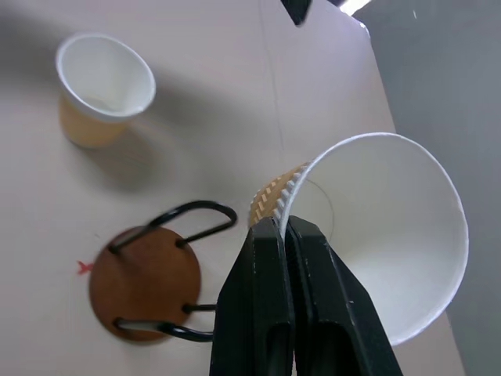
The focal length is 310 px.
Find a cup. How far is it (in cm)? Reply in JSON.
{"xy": [106, 80], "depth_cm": 29.2}
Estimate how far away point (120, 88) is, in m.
0.293
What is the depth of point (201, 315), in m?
0.329
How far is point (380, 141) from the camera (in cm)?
10.5
